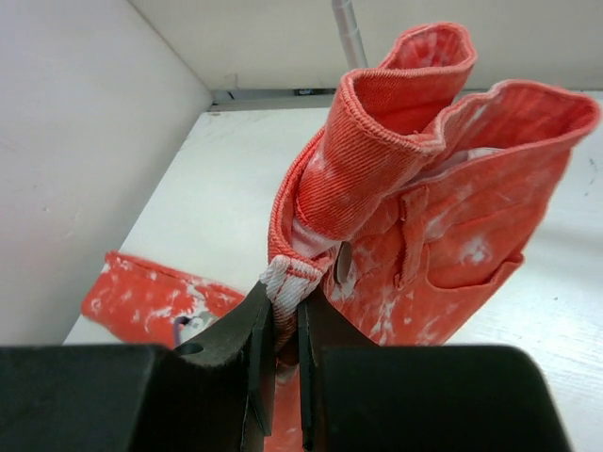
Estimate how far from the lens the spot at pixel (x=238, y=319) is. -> Approximately 0.092 m.
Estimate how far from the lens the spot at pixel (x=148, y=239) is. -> Approximately 0.801 m.
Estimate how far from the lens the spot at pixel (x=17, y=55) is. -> Approximately 0.658 m.
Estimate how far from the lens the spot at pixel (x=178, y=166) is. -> Approximately 0.900 m.
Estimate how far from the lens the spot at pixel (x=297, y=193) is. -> Approximately 0.117 m.
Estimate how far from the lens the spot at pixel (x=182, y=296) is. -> Approximately 0.644 m.
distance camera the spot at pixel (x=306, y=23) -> Approximately 0.689 m.
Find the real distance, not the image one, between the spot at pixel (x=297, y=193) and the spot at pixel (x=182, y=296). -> Approximately 0.581 m.
